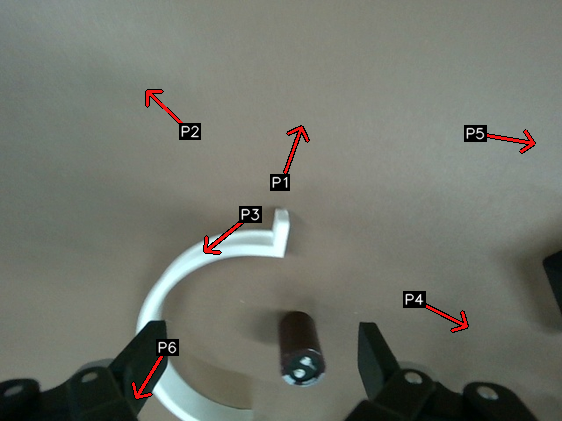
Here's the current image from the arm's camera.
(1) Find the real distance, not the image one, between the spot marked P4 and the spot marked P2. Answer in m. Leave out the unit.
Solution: 0.289
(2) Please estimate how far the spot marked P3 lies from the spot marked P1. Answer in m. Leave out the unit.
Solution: 0.102
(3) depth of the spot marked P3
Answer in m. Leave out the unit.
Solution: 0.219
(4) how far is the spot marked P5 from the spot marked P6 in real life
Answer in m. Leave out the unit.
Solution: 0.274
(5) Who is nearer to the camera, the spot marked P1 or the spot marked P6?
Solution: spot marked P6
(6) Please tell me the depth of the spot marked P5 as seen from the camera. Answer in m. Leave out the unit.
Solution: 0.231
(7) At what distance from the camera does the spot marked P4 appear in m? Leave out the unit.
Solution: 0.266
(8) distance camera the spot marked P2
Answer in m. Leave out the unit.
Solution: 0.214
